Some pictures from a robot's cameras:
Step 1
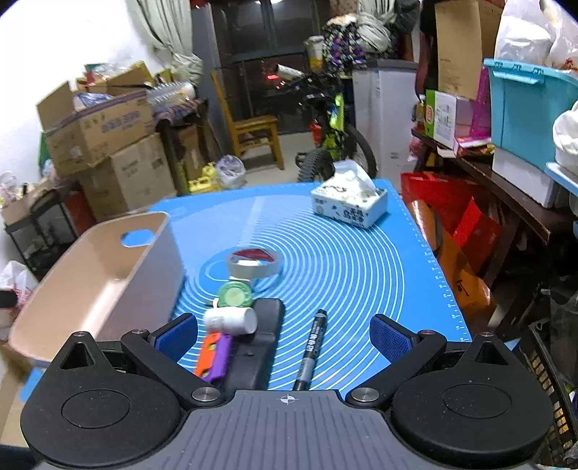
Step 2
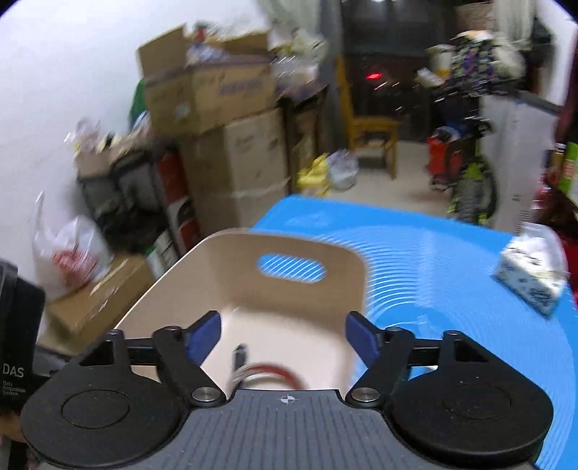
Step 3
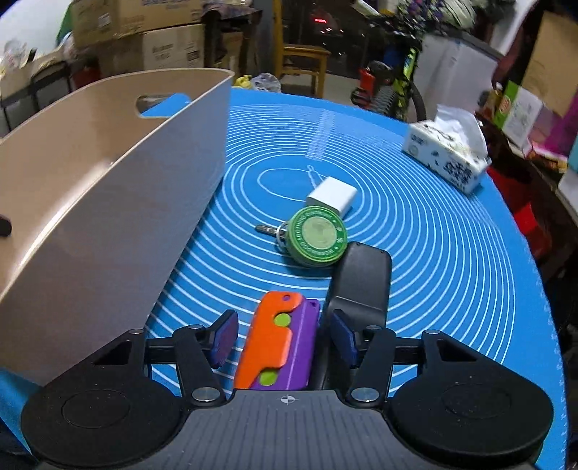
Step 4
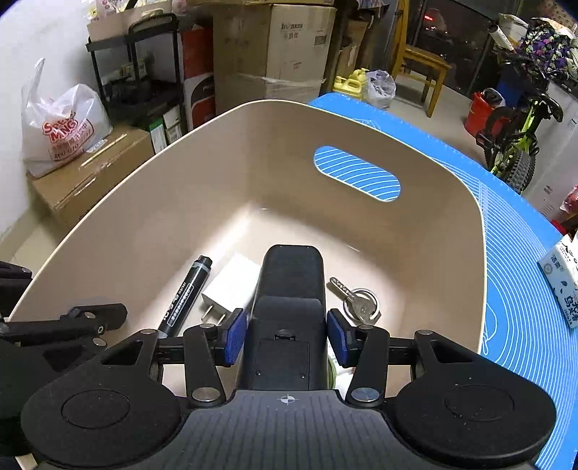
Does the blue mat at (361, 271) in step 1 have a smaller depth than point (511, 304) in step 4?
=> No.
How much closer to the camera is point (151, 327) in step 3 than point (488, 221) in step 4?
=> 16.0 cm.
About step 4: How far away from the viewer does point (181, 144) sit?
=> 15.8 cm.
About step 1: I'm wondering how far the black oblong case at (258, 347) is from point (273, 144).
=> 199.9 cm.
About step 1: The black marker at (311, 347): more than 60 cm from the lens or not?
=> No.
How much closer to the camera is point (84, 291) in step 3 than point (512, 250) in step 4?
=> 21.5 cm.
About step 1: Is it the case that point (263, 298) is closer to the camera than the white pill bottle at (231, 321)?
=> No.
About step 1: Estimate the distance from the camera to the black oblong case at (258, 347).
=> 30.4 cm.
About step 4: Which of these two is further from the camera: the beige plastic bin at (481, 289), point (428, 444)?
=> The beige plastic bin at (481, 289).
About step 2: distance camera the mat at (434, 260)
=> 42.9 cm.
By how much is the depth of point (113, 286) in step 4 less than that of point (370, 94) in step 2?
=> 239.2 cm.
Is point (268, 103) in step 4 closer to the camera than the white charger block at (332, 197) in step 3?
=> Yes.
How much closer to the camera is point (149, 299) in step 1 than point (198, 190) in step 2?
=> 71.8 cm.
